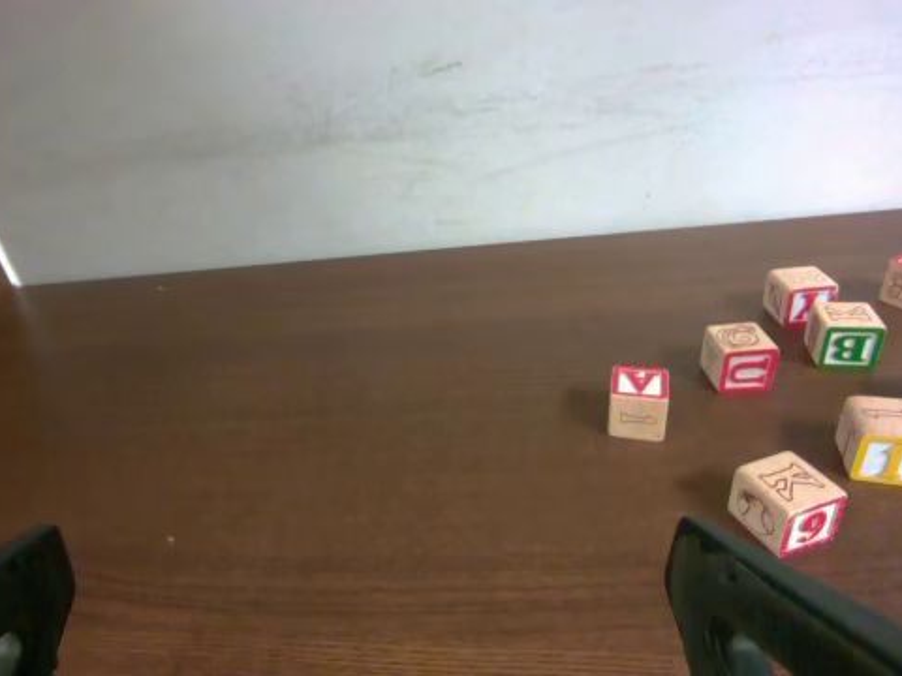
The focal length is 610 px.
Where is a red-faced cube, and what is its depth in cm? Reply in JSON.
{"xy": [741, 355], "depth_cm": 35.5}
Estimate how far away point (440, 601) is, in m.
0.278
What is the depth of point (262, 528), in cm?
33.4
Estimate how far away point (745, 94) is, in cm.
51.7
